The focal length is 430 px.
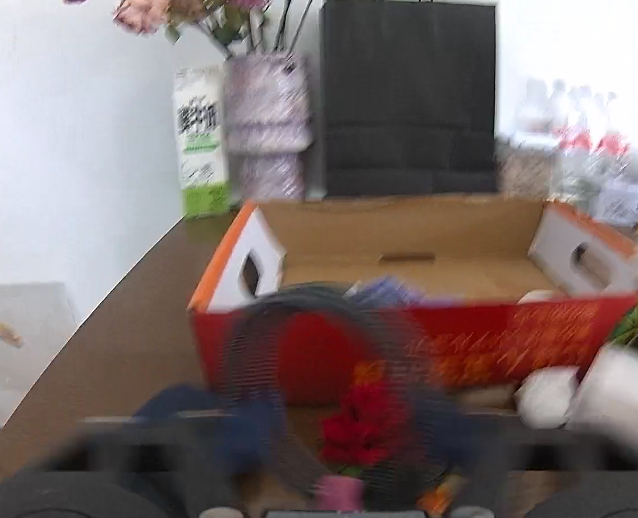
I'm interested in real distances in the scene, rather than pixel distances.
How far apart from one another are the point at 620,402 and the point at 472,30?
0.542 meters

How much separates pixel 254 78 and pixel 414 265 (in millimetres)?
346

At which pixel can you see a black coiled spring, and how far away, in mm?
(313, 297), 148 mm

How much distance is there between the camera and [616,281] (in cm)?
30.1

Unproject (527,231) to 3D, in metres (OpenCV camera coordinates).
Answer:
(0.235, -0.034, 0.446)

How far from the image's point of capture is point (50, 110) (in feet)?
2.280

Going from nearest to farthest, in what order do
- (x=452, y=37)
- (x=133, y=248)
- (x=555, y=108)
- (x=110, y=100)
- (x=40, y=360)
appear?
(x=452, y=37)
(x=555, y=108)
(x=110, y=100)
(x=133, y=248)
(x=40, y=360)

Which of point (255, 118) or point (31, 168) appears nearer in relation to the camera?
point (255, 118)

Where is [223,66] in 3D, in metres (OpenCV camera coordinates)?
(-0.146, -0.289, 0.588)

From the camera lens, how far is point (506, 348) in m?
0.236

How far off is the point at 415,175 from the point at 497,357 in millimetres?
421

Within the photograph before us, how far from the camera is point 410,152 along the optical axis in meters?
0.604

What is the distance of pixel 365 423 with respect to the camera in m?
0.202

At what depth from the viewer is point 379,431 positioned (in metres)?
0.196

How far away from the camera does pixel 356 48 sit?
0.561m

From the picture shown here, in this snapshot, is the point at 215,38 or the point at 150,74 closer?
the point at 215,38

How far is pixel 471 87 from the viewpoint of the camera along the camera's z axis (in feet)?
1.827

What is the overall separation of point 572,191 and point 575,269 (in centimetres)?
30.2
